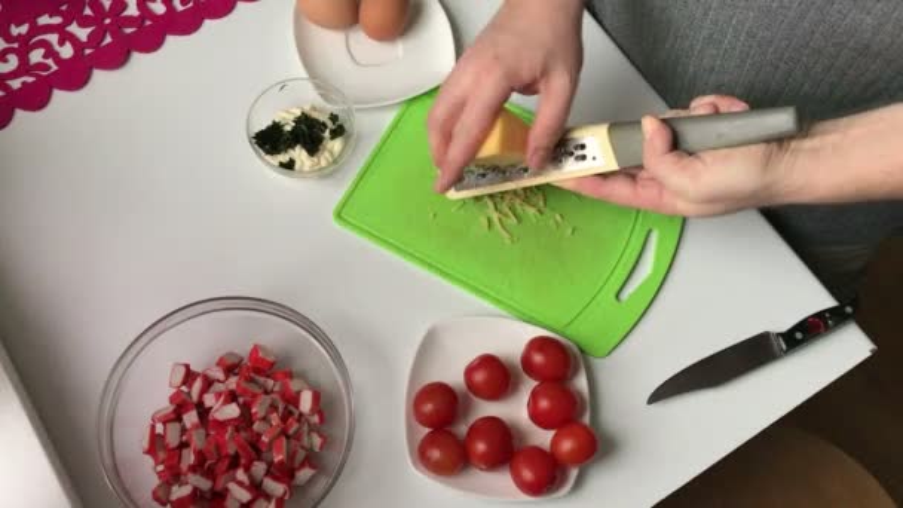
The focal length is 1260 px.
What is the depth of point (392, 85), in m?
1.070
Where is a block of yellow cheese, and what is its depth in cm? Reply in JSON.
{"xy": [504, 141], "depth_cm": 97.1}
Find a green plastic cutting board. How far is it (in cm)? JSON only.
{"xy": [525, 263], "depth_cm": 103.3}
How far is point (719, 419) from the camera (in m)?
0.999
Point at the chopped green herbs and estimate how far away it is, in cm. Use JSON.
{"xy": [299, 135], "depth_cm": 103.4}
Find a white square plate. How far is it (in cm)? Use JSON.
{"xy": [510, 409], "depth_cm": 99.1}
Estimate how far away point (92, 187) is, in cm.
102.3
